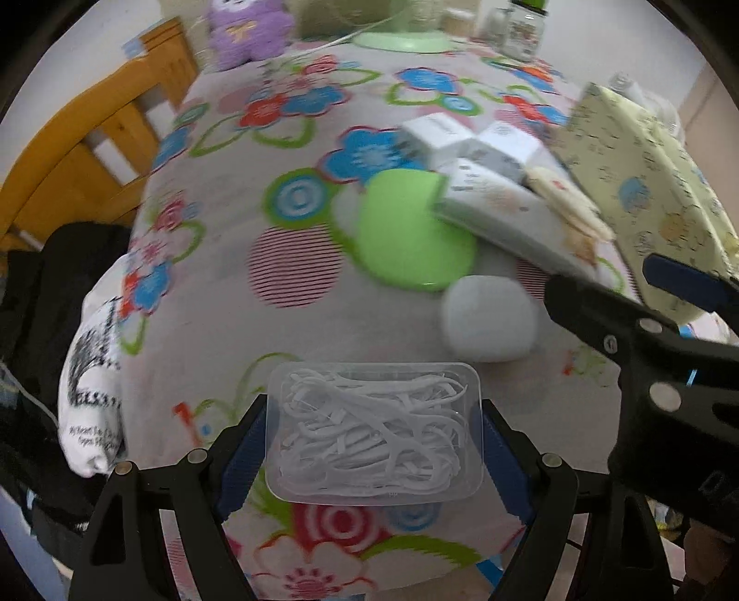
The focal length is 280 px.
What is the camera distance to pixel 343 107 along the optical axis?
215mm

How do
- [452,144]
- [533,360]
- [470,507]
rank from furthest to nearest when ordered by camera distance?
[452,144] > [533,360] > [470,507]

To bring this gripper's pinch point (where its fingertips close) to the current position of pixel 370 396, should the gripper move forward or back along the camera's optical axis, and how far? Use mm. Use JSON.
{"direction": "back", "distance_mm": 20}

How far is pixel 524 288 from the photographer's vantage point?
16.0 cm

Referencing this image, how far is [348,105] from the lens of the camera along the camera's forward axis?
0.216m

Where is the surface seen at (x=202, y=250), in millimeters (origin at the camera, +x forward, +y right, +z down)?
(166, -117, -50)

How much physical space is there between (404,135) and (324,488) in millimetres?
223

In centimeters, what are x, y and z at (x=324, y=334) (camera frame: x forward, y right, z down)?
(15.0, -2.6, 0.6)

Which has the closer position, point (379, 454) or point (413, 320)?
point (379, 454)

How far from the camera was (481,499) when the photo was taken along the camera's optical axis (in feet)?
0.407

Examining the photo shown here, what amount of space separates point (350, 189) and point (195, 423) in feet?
0.589

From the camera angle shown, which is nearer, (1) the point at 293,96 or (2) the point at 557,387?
(2) the point at 557,387

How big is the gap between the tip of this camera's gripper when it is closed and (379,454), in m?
0.033

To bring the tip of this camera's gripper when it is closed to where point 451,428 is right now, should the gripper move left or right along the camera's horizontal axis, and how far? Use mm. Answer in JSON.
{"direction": "right", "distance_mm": 32}

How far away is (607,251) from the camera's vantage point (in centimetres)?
17.2

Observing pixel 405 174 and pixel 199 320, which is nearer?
pixel 199 320

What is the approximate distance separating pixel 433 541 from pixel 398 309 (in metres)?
0.131

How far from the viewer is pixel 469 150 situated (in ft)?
0.574

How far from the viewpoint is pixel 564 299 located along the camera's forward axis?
79 millimetres

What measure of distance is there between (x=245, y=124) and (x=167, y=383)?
24.5 cm

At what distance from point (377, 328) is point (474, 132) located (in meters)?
0.206

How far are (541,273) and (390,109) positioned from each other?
201mm

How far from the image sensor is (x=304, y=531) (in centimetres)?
11.8

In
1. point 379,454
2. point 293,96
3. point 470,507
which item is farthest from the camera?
point 293,96

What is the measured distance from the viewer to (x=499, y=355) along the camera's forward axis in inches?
5.28

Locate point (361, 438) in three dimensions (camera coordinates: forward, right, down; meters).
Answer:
(0.104, -0.004, 0.045)

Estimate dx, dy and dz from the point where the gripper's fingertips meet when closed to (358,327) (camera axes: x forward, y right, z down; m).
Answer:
(0.021, -0.007, -0.032)
